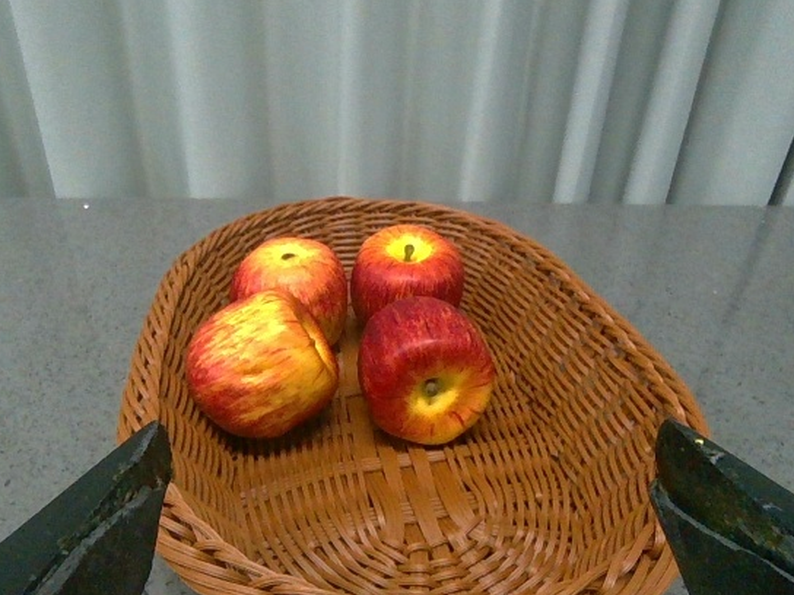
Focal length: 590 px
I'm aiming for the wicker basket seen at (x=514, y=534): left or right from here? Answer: right
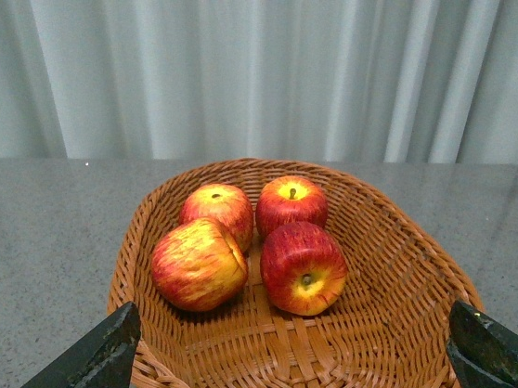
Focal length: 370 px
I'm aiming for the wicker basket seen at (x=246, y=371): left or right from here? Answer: left
